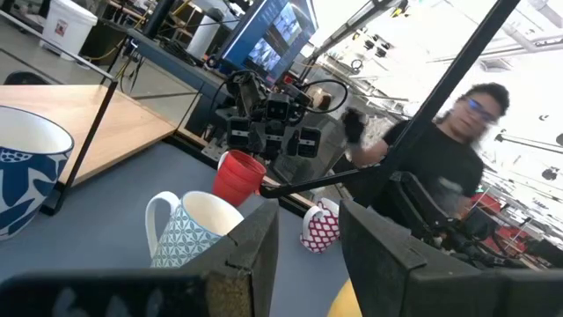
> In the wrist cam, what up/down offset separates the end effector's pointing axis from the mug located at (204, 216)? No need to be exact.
down: 125 millimetres
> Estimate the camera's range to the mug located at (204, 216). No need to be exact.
346 millimetres
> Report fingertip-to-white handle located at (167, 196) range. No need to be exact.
261 millimetres
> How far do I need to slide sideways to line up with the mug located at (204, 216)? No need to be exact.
left: 107 millimetres
